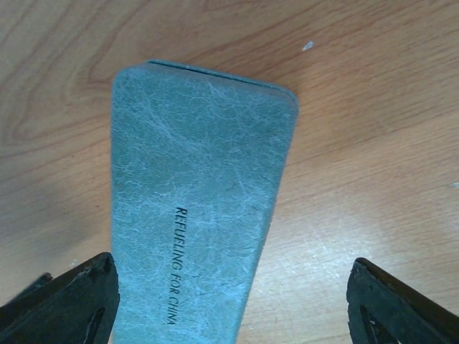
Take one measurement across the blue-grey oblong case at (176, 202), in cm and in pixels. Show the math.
True size ≈ 6.6 cm
Edge pixels: (112, 202), (275, 202)
Size in the image = 275 − 112 = 163 px
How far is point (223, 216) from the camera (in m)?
0.105
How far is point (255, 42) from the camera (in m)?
0.113
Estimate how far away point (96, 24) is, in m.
0.126
